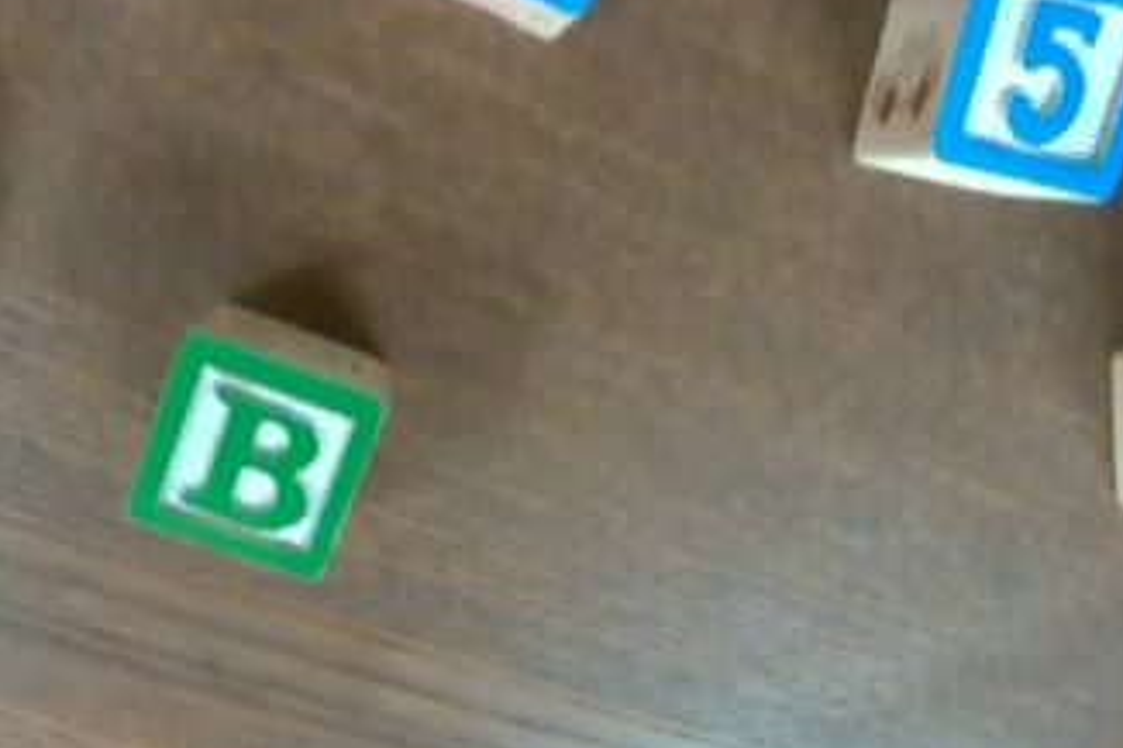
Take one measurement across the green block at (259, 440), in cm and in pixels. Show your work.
True size: about 2.9 cm
Endpoints: (163, 407), (361, 476)
Apparent size = sqrt((361 - 163)^2 + (476 - 407)^2) = 210 px
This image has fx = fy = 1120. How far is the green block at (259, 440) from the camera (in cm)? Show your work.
Depth = focal length * true size / apparent size = 1120 * 2.9 / 210 = 15.5 cm
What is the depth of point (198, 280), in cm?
18.3
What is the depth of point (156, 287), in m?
0.18
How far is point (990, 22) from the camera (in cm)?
15.4
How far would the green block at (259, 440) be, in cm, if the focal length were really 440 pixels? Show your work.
Depth = focal length * true size / apparent size = 440 * 2.9 / 210 = 6.1 cm
